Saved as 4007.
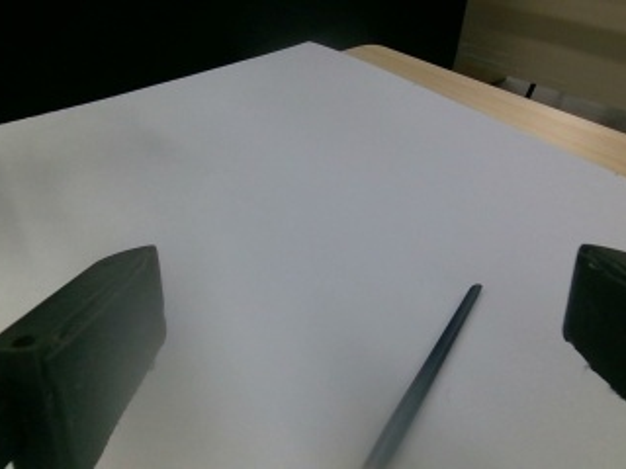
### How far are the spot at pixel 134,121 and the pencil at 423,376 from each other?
roughly 35.0 cm

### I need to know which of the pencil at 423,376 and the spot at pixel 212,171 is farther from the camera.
the spot at pixel 212,171

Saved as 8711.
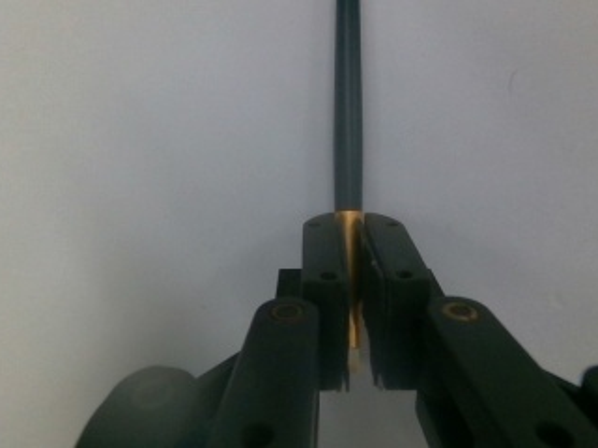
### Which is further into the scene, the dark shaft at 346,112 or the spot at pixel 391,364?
the dark shaft at 346,112

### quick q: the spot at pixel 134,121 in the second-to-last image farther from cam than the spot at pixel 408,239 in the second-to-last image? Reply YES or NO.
YES

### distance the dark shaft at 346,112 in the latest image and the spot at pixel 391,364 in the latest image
roughly 6.9 cm

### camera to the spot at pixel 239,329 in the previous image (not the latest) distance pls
roughly 20.9 cm

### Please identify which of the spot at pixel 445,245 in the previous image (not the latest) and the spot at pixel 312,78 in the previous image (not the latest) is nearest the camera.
the spot at pixel 445,245 in the previous image (not the latest)

